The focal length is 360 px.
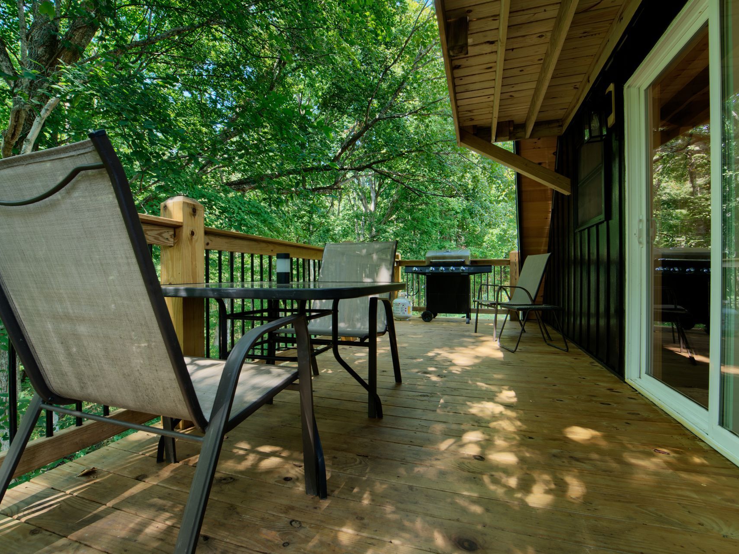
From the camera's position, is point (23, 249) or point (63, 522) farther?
point (63, 522)

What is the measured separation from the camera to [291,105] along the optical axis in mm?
6021

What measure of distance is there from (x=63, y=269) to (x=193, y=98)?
570 cm

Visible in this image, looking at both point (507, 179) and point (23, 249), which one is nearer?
point (23, 249)

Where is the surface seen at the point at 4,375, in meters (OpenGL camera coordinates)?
(-5.50, -1.48, -5.10)

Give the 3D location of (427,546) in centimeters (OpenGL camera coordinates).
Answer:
(17, -79, -105)

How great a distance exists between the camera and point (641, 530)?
1.14 metres

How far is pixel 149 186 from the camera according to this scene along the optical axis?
4.91 m

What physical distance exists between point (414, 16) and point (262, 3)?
3.98 m

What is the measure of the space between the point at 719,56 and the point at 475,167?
7.92 m

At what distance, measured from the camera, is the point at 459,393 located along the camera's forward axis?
7.98ft

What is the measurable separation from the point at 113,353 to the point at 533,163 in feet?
15.2

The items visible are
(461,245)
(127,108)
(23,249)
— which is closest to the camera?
(23,249)

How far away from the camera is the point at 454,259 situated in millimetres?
5992

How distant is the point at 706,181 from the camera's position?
1.93 m

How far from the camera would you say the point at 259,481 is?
1373 mm

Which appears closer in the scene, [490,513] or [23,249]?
[23,249]

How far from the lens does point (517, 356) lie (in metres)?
3.49

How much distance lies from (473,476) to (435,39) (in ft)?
24.7

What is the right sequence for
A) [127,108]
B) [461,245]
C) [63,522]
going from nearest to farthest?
1. [63,522]
2. [127,108]
3. [461,245]

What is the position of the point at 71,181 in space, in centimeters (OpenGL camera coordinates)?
(-66, 21, -75)

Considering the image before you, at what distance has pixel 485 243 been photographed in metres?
13.8

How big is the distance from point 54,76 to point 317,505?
16.1ft
